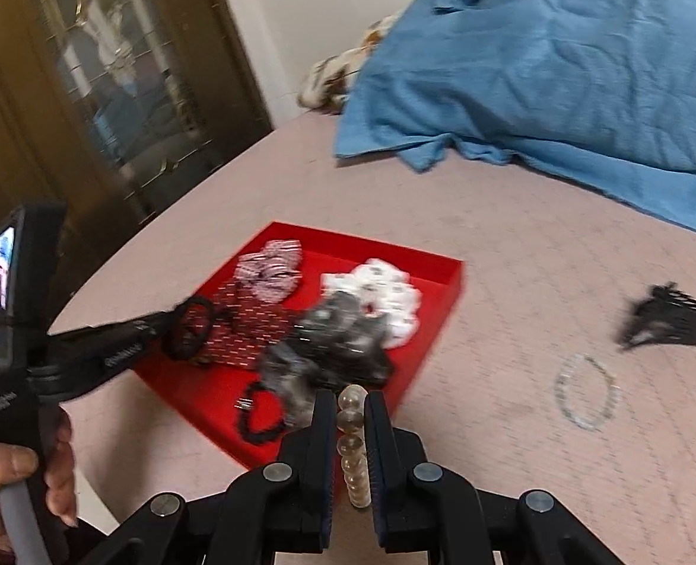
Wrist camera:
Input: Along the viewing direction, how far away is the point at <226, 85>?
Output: Roughly 103.7cm from the viewpoint.
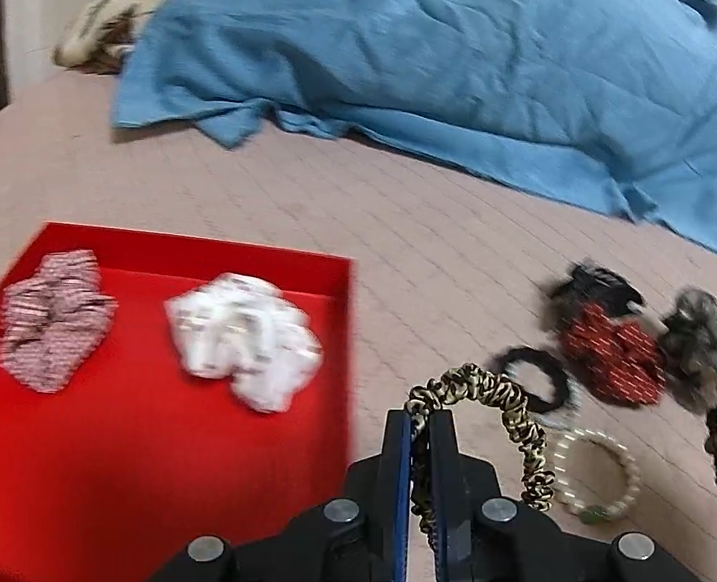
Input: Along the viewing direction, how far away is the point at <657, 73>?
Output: Roughly 43.9cm from the viewpoint.
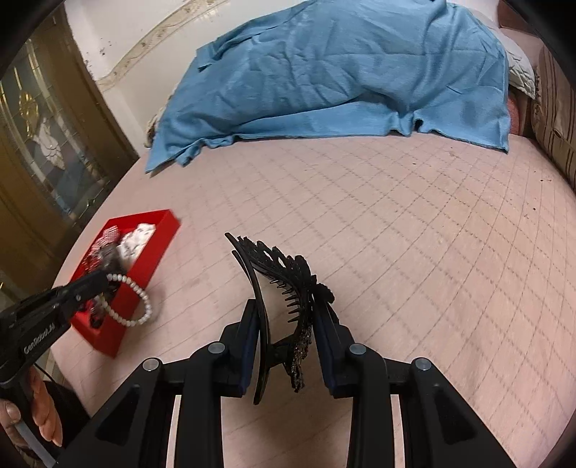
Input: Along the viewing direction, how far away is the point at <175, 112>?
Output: Roughly 51.9cm from the viewpoint.
